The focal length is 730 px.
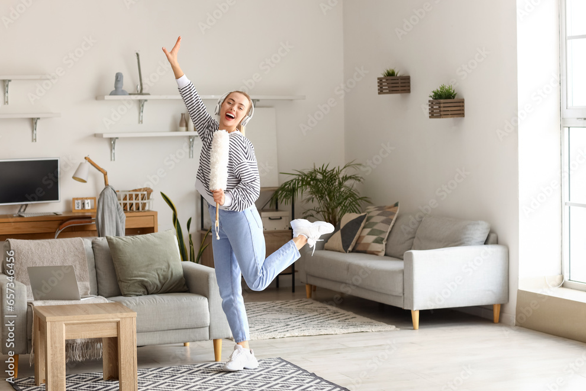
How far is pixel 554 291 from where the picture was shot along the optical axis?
506 centimetres

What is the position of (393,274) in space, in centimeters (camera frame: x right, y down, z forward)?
(70, 55, 513)

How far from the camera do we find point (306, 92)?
23.6 ft

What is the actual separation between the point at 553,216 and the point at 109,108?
3.79 m

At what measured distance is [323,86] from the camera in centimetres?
726

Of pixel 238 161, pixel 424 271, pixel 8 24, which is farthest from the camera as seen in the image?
pixel 8 24

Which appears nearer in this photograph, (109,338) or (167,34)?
(109,338)

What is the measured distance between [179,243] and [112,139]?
1.09 meters

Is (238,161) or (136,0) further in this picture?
(136,0)

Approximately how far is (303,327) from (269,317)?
433mm

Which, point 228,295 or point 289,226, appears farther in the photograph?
point 289,226

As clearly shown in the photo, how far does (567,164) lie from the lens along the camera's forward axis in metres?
5.16

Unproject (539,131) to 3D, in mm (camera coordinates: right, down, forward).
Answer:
(1734, -448, 5144)

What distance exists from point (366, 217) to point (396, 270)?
1.13 meters

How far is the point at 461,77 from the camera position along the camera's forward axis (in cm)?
565

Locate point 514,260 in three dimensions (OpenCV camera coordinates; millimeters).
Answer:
(1574, 461, 5208)

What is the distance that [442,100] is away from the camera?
5562mm

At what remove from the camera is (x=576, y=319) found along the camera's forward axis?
15.4ft

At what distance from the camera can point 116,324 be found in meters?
3.42

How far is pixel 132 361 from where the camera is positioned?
11.3 ft

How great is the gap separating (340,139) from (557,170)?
8.54ft

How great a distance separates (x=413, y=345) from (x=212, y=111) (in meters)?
3.16

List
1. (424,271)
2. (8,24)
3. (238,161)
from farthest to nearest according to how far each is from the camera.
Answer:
(8,24) → (424,271) → (238,161)
